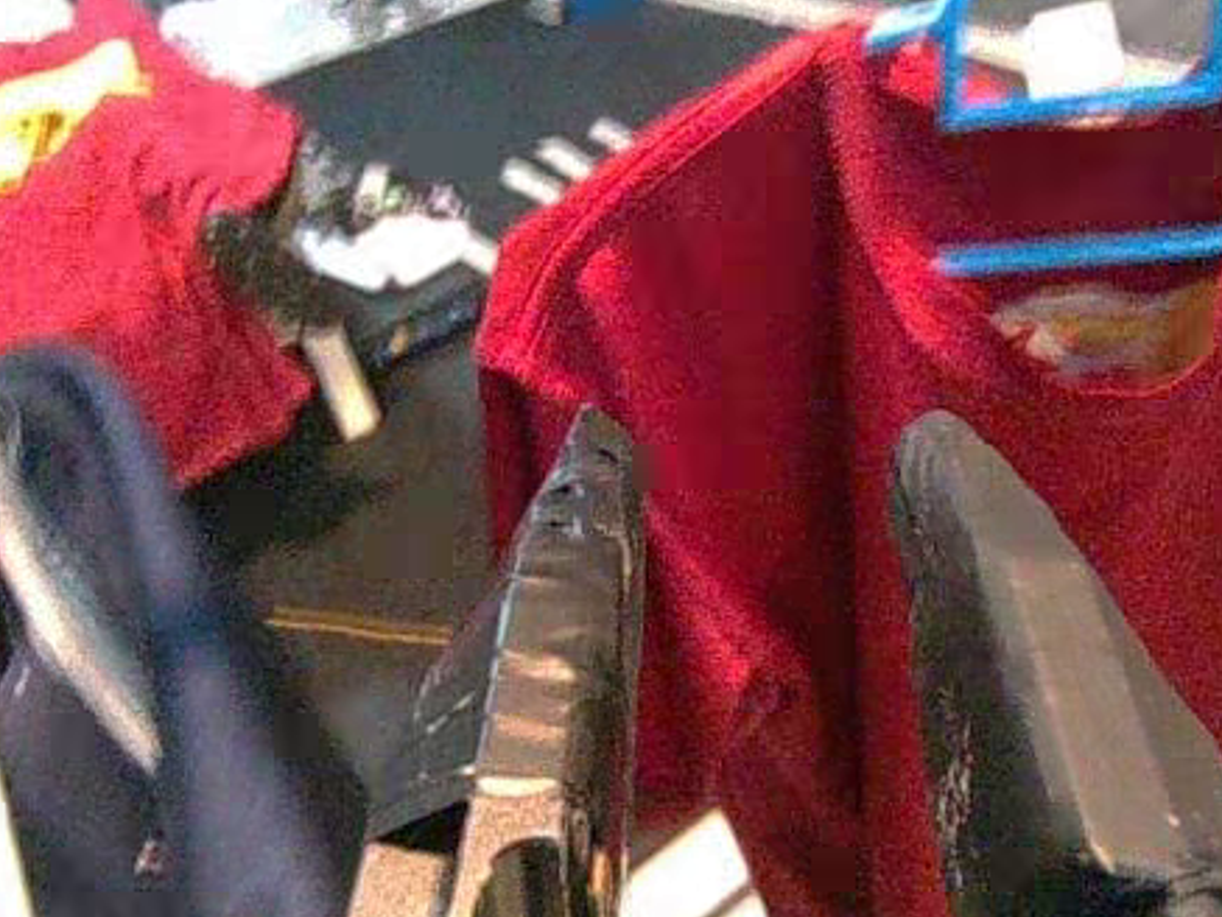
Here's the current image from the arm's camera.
Question: the paper tag near column 1069, row 40 how wide
Use inches. Reply in plain English.
Answer: 1.1 inches, roughly.

Question: How far into the scene is the paper tag near column 1069, row 40, counting from the camera, in inches? Reply in plain English.
Answer: The paper tag near column 1069, row 40 sits about 13.8 inches away.

